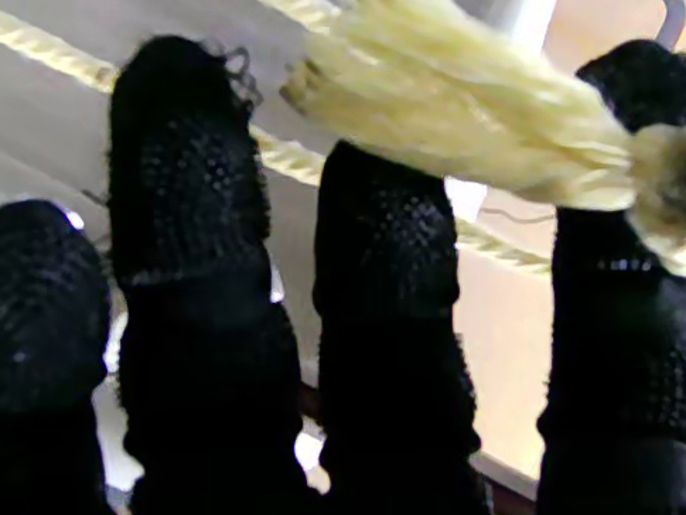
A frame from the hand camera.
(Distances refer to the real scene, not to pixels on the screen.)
straight-line distance point column 601, row 256 to point column 41, row 285: 7.3 cm
distance camera to point column 440, row 239: 10.2 cm
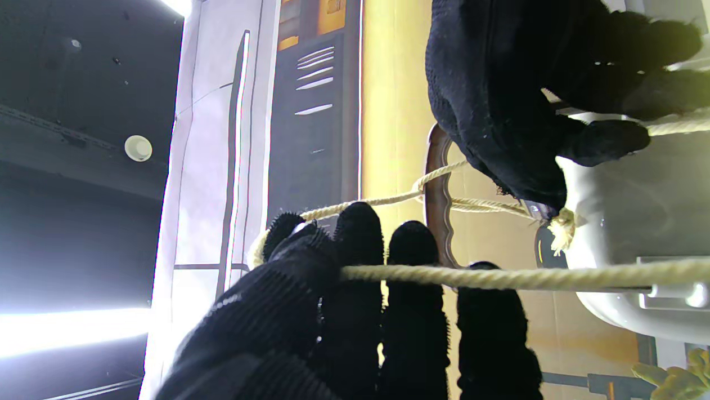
straight-line distance point column 26, row 70 to point column 122, row 59: 45.4 cm
distance camera to point column 122, row 59: 174.5 cm
